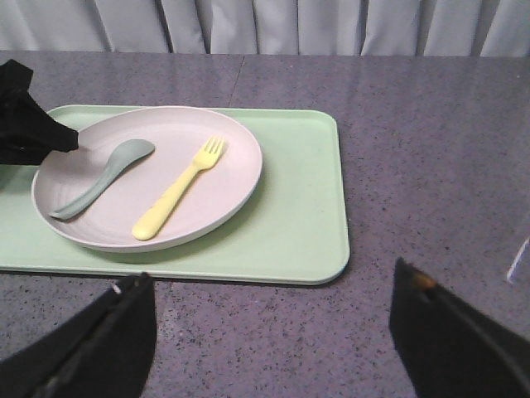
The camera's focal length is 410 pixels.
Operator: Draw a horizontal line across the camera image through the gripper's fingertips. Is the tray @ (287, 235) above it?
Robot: Yes
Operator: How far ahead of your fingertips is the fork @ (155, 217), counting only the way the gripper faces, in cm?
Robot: 25.3 cm
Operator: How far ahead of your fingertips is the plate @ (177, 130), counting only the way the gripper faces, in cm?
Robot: 39.0 cm
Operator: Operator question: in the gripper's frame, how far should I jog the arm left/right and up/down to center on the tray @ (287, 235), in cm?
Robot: 1.9 cm to the right and 10.1 cm down
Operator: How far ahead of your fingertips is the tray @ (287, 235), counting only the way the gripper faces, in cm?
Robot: 23.9 cm
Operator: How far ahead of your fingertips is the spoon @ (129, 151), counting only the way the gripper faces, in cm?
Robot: 34.0 cm
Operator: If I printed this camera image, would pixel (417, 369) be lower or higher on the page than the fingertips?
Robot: Lower
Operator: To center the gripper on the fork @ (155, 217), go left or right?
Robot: Left
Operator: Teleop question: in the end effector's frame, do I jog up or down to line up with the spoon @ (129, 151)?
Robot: Down
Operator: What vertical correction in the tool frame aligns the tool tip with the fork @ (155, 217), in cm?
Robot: 8.9 cm down
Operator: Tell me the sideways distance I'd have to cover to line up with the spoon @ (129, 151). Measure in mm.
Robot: 153 mm to the left
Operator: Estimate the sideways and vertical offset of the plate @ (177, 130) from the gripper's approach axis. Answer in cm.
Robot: 10.9 cm to the left and 3.6 cm down
